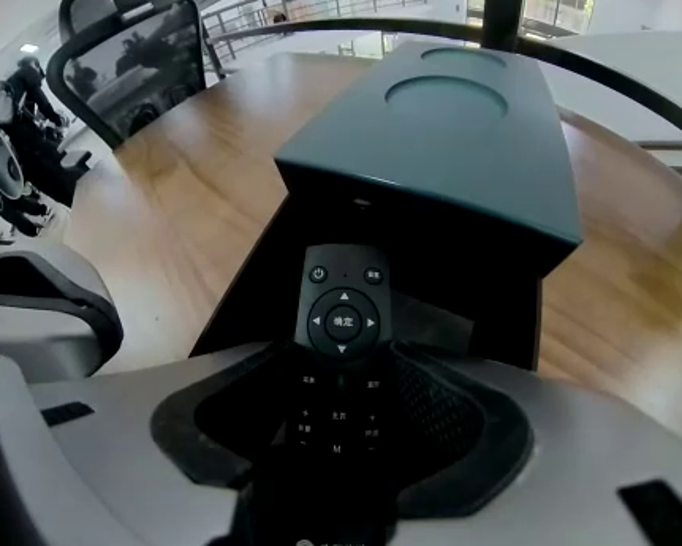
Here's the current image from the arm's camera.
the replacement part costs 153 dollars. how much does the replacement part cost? the replacement part costs 153 dollars.
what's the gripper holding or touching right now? a black remote control
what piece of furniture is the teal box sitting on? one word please table
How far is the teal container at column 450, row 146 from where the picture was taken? ~9.8 cm
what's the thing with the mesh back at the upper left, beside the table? it's a chair with a black frame.
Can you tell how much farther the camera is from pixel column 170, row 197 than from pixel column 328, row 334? ~12.3 cm
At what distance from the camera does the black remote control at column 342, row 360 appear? ~10.2 cm
